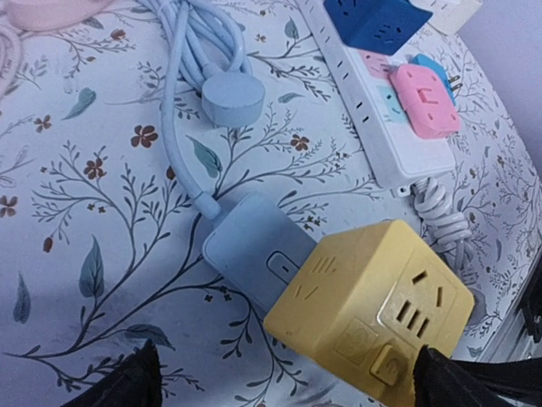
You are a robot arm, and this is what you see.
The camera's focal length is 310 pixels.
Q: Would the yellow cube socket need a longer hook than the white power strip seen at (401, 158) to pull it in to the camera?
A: no
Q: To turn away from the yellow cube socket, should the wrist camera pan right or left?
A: left
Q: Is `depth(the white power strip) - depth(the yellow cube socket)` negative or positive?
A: positive
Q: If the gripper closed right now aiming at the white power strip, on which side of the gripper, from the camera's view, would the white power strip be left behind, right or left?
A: right
